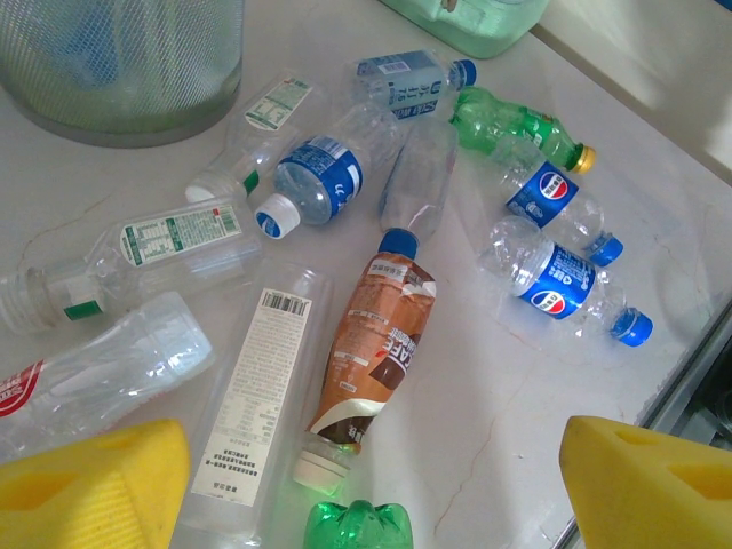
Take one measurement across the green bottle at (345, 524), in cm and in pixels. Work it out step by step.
True size ≈ 5.7 cm
Edge pixels: (307, 524), (410, 524)
Size in pixels = 410 − 307 = 103 px
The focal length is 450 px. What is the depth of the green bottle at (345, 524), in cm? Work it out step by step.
Depth = focal length × true size / size in pixels = 450 × 5.7 / 103 = 24.9 cm
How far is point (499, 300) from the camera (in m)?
0.403
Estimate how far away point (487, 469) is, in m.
0.323
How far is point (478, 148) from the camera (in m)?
0.481
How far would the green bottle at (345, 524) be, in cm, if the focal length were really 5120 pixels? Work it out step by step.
Depth = focal length × true size / size in pixels = 5120 × 5.7 / 103 = 283.3 cm
